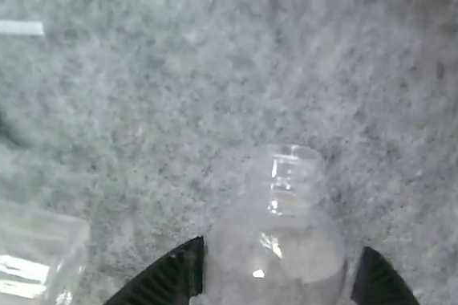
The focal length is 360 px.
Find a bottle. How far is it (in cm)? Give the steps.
Location: (275, 269)
Endpoints: (205, 263), (346, 268)
Apparent span = sqrt((346 - 205)^2 + (268 - 263)^2) = 141 px
Actual span: about 4.9 cm
Distance = focal length * actual span / apparent span = 360 * 4.9 / 141 = 12.5 cm
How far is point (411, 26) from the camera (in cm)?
10.6
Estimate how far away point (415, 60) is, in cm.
11.0
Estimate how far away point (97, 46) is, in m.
0.100
